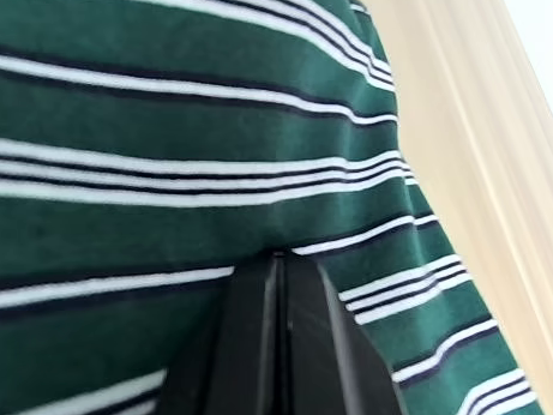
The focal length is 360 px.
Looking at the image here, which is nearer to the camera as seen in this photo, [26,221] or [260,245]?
[26,221]

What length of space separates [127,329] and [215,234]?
0.029 metres

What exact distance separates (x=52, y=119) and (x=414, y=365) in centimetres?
11.3

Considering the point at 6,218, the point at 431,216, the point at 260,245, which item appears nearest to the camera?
the point at 6,218

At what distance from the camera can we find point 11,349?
0.195 feet

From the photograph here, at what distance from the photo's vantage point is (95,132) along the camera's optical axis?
0.075 m

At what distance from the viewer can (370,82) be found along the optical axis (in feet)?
0.467

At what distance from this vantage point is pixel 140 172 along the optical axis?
0.079m

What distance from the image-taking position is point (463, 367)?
120 mm

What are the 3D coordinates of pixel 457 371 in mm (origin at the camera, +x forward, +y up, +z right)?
(118, -52, 57)

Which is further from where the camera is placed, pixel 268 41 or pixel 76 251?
pixel 268 41

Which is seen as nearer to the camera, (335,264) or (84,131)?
(84,131)

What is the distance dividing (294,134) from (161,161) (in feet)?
0.132

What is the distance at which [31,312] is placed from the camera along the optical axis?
0.063 m

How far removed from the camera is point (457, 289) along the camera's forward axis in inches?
5.21

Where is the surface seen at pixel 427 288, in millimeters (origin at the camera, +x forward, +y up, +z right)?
(122, -27, 49)

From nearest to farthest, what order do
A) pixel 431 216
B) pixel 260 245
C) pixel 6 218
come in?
pixel 6 218 → pixel 260 245 → pixel 431 216

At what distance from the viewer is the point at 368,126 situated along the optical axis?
13.4cm

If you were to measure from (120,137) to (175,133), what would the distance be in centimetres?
1.3

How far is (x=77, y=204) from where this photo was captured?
72 mm

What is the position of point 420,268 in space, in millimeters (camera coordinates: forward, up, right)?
(126, -20, 48)

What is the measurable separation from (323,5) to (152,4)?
0.059 meters

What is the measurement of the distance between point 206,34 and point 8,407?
0.298 ft
